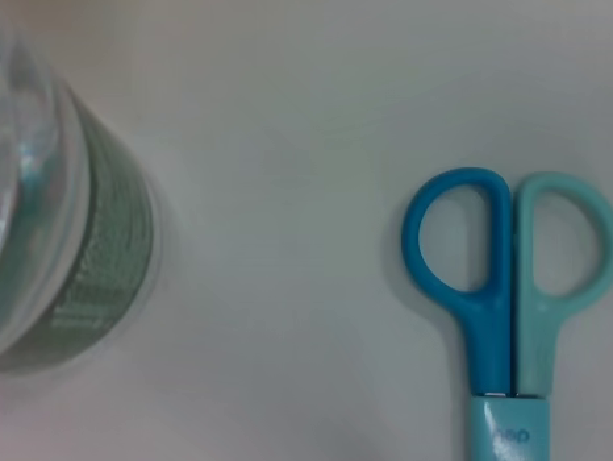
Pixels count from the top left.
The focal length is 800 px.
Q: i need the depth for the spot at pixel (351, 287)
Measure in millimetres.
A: The z-distance from the camera to the spot at pixel (351, 287) is 198 mm.
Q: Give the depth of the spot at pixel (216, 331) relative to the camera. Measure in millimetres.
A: The spot at pixel (216, 331) appears at a camera distance of 197 mm.
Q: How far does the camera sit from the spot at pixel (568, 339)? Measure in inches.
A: Along the camera's viewing axis, the spot at pixel (568, 339) is 7.7 in out.
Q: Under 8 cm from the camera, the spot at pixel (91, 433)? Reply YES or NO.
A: NO.
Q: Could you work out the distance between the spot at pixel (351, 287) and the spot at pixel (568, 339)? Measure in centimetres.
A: The actual distance between the spot at pixel (351, 287) and the spot at pixel (568, 339) is close to 5.4 cm.
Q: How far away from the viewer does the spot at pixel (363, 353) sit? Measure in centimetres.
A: In this image, the depth of the spot at pixel (363, 353) is roughly 19.6 cm.
